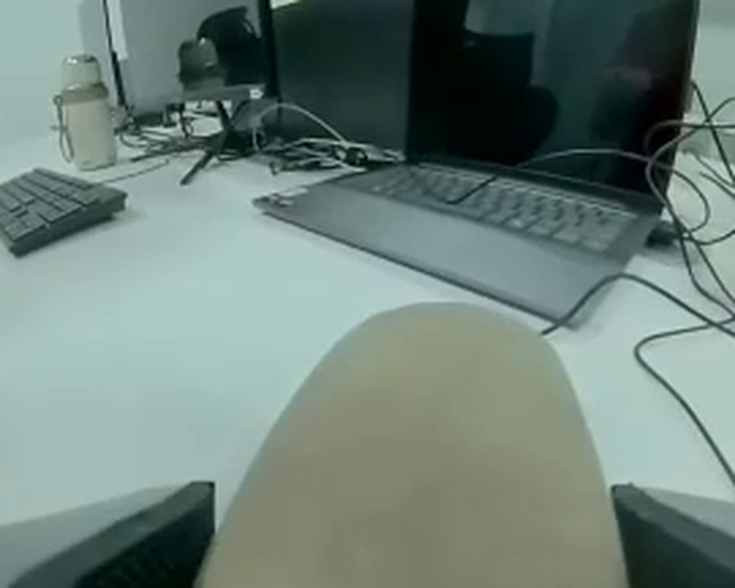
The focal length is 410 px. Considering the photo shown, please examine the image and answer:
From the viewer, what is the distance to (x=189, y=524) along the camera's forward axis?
78mm

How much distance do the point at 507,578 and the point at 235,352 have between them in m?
0.178

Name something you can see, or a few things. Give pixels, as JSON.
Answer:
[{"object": "case", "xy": [412, 420]}]

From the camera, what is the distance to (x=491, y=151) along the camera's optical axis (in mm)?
421

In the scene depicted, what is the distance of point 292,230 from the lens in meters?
0.357

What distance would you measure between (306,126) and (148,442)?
621 mm

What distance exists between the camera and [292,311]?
24.3cm

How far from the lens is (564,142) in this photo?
0.360 metres

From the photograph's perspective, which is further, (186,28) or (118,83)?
(118,83)

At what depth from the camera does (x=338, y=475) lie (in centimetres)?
7.9

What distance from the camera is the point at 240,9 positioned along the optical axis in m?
0.385

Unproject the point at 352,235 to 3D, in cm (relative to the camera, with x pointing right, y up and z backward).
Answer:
(-1.2, 4.6, -32.1)

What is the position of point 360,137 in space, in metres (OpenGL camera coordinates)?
(-0.012, 0.234, -0.592)

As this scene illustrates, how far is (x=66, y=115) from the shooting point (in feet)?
2.102

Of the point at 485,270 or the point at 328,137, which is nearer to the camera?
the point at 485,270

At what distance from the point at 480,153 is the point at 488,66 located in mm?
95

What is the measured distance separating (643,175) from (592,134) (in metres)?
0.062

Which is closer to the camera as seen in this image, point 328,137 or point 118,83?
point 328,137
